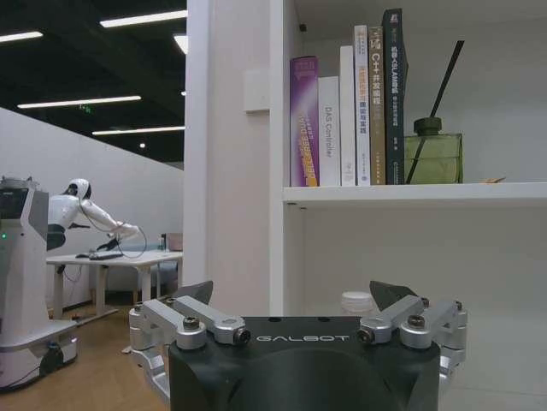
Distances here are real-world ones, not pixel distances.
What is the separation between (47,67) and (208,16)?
262.46 inches

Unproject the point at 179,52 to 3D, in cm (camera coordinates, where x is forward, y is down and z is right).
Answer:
(526.9, -247.2, -148.3)

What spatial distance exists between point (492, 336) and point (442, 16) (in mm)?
579

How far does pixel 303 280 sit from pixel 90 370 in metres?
2.38

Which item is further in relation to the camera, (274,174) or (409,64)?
(409,64)

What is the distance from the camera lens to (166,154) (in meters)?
6.86

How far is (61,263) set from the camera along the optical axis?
289.5 centimetres

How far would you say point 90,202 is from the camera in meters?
2.62

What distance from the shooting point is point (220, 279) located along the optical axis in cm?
71.7

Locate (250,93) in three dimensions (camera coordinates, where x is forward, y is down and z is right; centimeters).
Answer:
(71.0, -24.5, -4.9)

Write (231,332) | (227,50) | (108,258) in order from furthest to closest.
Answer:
(108,258) > (227,50) > (231,332)

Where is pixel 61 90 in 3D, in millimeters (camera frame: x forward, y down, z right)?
(6409, -2292, -4072)

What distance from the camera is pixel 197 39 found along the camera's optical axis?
28.70 inches

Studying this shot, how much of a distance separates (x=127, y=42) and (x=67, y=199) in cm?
335.9

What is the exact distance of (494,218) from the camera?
603 millimetres

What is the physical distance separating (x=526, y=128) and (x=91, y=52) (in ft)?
18.26

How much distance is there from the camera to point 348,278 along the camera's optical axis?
0.65 meters

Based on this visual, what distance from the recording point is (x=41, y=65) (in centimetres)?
577.8

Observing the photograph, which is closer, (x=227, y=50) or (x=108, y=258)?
(x=227, y=50)

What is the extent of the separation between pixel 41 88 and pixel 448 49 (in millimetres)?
7410

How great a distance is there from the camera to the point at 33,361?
2153mm

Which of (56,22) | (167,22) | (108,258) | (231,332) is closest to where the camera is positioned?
(231,332)
